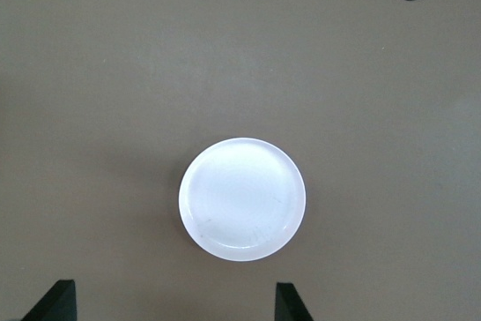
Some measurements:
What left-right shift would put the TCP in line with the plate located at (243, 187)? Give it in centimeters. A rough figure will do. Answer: I'd say 8 cm to the right.
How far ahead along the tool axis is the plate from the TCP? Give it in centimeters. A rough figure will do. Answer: The plate: 35 cm.
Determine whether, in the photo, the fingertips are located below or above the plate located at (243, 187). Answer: The fingertips appear below the plate located at (243, 187) in the photo.
